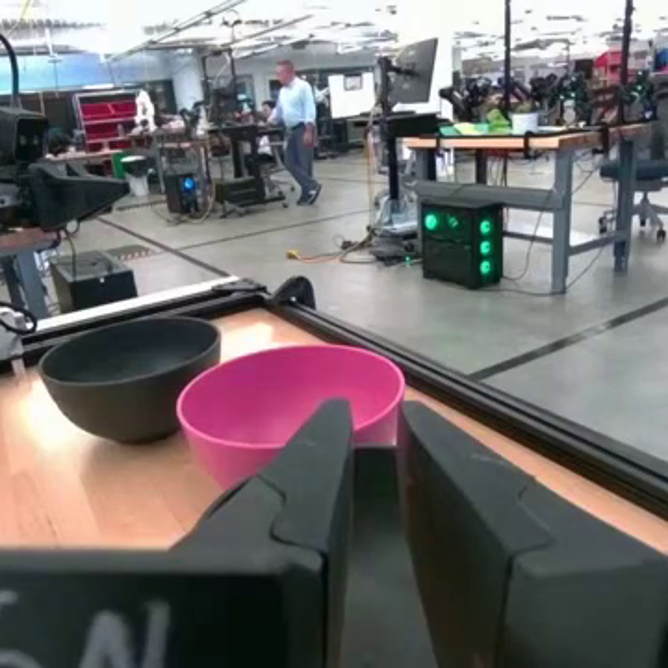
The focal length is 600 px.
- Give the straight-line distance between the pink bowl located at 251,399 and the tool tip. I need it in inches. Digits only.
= 13.8
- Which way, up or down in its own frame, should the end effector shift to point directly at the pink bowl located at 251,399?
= down
